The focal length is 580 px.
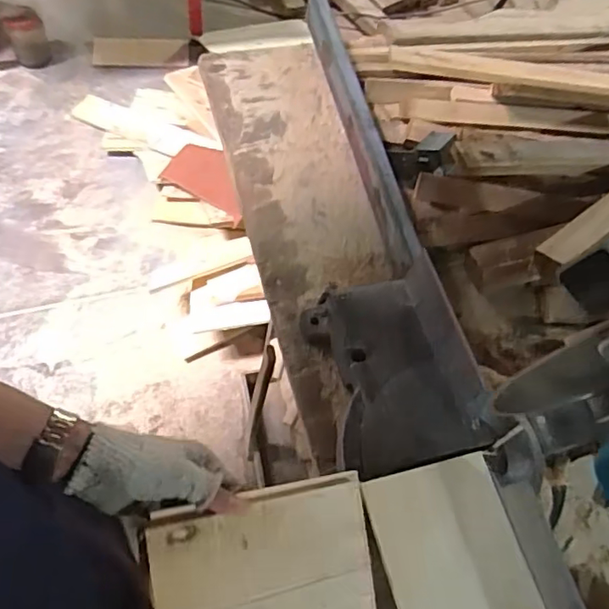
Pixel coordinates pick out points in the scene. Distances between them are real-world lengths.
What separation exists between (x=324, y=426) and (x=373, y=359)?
0.310ft

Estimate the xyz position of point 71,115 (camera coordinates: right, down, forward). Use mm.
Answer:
(-712, -575, 1748)

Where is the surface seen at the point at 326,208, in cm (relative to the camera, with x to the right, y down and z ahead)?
(3.1, -13.5, 82.2)

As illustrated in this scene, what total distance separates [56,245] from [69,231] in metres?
0.052

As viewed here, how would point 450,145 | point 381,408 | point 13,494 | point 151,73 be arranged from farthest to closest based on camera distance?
point 151,73, point 450,145, point 381,408, point 13,494

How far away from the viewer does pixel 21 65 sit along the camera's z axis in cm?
180.4

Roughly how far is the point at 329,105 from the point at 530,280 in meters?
0.399

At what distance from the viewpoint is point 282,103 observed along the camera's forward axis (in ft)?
2.928

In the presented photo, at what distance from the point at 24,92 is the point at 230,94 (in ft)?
3.999

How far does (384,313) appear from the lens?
2.283ft

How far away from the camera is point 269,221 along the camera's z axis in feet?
2.616

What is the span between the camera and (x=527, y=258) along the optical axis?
72.8cm

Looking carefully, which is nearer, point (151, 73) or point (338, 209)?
point (338, 209)

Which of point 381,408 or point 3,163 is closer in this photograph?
point 381,408

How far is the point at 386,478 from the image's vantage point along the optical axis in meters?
0.580

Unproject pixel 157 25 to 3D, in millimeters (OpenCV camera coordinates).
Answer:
(-524, -990, 2055)

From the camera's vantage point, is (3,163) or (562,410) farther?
(3,163)

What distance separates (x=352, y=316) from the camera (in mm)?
687

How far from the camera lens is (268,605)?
0.456m

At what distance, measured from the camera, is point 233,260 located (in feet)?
4.787

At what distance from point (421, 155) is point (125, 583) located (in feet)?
2.035

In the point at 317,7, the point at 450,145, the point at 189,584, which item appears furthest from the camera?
the point at 317,7

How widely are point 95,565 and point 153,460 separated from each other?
0.286ft
